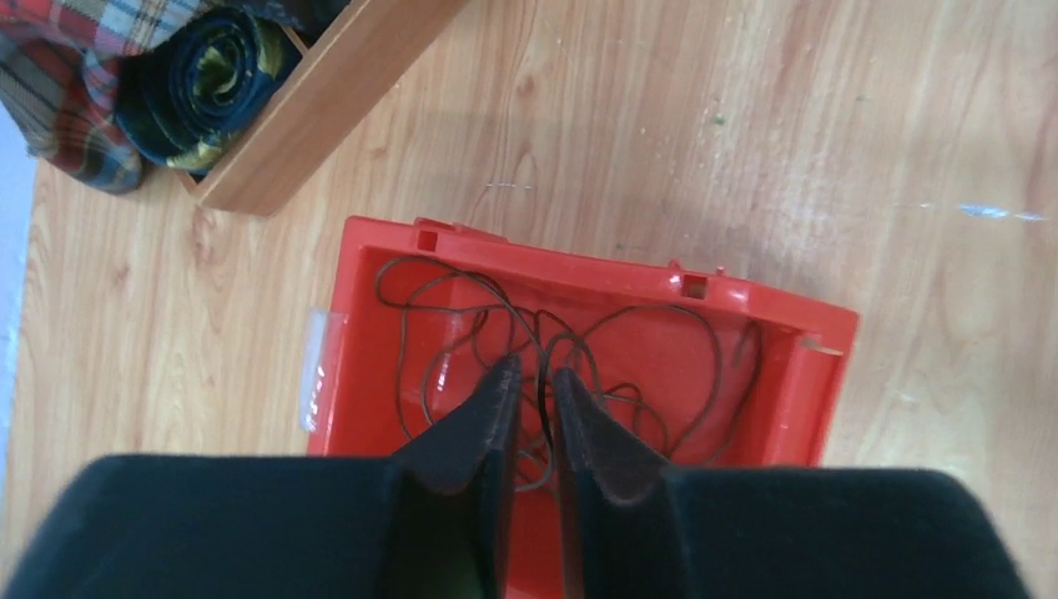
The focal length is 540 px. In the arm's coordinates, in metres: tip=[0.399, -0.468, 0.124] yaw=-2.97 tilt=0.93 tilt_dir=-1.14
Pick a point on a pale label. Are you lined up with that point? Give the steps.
Pale label: pixel (318, 372)
Where the gripper would land if lowered straight down: (608, 350)
Offset right in the image ≈ -0.092 m
Offset up in the image ≈ -0.007 m
Image right, in the arm's axes = (cos(yaw), sin(yaw)) = (cos(-2.97), sin(-2.97)) = (-0.985, -0.171)
Image up, in the arm's axes = (-sin(yaw), cos(yaw)) = (0.171, -0.985)
Move = offset right × image right + offset up × image up = -0.092 × (-0.985, -0.171) + (-0.007) × (0.171, -0.985) = (0.089, 0.023) m
Target = tip + move = (0.399, -0.468) + (0.089, 0.023) = (0.488, -0.445) m
Distance to move = √(0.089² + 0.023²) = 0.092 m
Lined up (within 0.02 m)? 0.092 ≥ 0.02, so no
